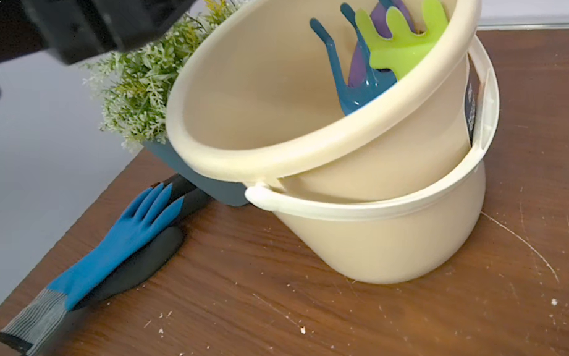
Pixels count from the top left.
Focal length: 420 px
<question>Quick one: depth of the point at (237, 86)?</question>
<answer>Somewhere near 14.9 in.</answer>
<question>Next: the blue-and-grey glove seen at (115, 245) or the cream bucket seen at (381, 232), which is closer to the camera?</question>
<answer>Going with the cream bucket.</answer>
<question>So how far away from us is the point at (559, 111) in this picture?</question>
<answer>Roughly 15.1 in from the viewpoint.</answer>
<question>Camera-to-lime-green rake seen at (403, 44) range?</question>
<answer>Roughly 12.7 in.</answer>
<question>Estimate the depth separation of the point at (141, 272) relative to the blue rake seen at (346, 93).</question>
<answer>Approximately 7.4 in.</answer>
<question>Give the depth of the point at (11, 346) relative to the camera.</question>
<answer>Around 21.6 in.</answer>
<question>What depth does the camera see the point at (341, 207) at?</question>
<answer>It's 10.2 in away.</answer>
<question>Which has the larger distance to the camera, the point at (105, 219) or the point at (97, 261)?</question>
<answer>It's the point at (105, 219).</answer>
